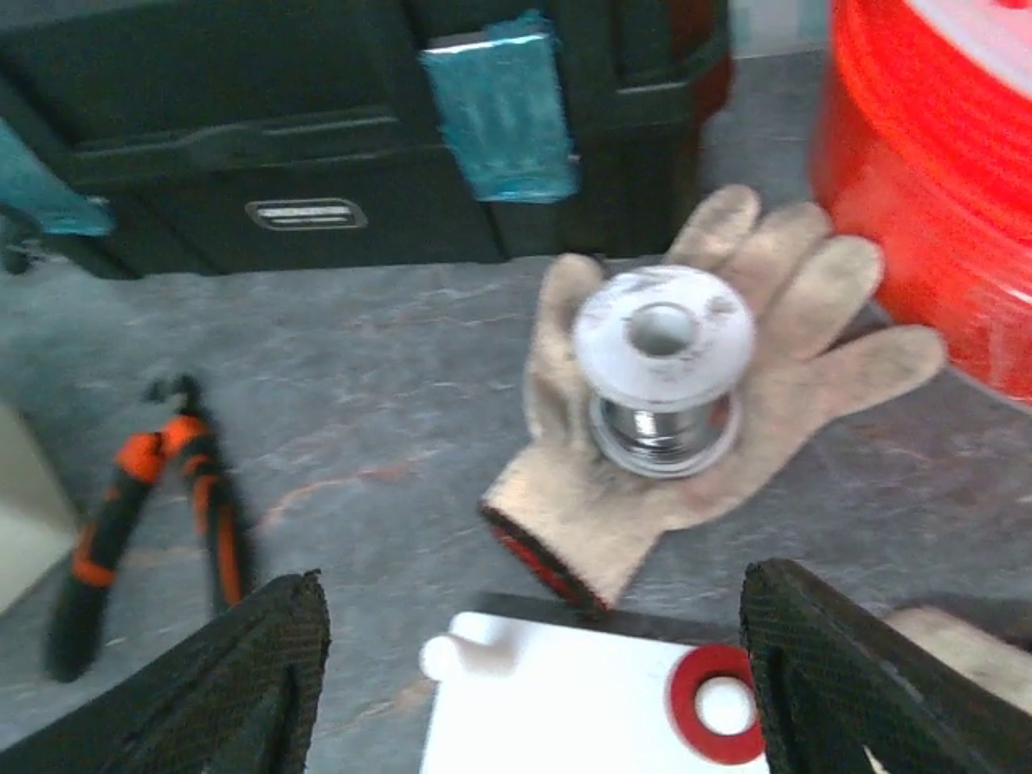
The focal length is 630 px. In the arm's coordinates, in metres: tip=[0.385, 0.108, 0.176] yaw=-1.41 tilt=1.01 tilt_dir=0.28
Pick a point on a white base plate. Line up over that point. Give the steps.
White base plate: pixel (578, 705)
Spot straight below the gripper: (607, 686)
Offset right in the image ≈ -0.011 m
Offset up in the image ≈ -0.006 m
Image right, in the arm's axes = (cos(yaw), sin(yaw)) = (cos(-1.41), sin(-1.41)) = (0.160, -0.987)
Image up, in the arm's axes = (-sin(yaw), cos(yaw)) = (0.987, 0.160)
Move = offset right × image right + offset up × image up = -0.011 × (0.160, -0.987) + (-0.006) × (0.987, 0.160) = (-0.008, 0.010) m
New position = tip + move = (0.385, 0.108) + (-0.008, 0.010) = (0.377, 0.118) m
Distance to move = √((-0.008)² + 0.010²) = 0.013 m
Lined up before the move (within 0.02 m)? 0.013 < 0.02, so yes
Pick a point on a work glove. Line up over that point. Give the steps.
Work glove: pixel (578, 516)
Spot straight below the gripper: (607, 686)
Offset right in the image ≈ -0.007 m
Offset up in the image ≈ 0.062 m
Image right, in the arm's axes = (cos(yaw), sin(yaw)) = (cos(-1.41), sin(-1.41)) = (0.160, -0.987)
Image up, in the arm's axes = (-sin(yaw), cos(yaw)) = (0.987, 0.160)
Move = offset right × image right + offset up × image up = -0.007 × (0.160, -0.987) + 0.062 × (0.987, 0.160) = (0.060, 0.017) m
New position = tip + move = (0.385, 0.108) + (0.060, 0.017) = (0.445, 0.125) m
Distance to move = √(0.060² + 0.017²) = 0.062 m
Lined up before the move (within 0.02 m)? 0.062 ≥ 0.02, so no
